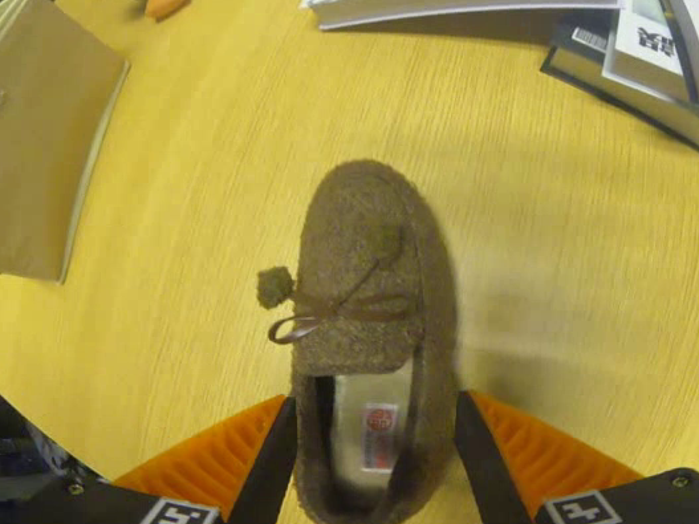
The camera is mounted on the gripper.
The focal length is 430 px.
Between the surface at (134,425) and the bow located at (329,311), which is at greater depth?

The surface at (134,425), it's more distant.

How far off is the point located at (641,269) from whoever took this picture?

It's 9.1in away.

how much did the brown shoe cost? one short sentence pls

I can't tell its price from the photo.

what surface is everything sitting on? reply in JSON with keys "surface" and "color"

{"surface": "wood-grain tabletop", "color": "yellowish light wood"}

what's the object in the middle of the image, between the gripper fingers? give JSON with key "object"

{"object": "fuzzy brown slip-on shoe"}

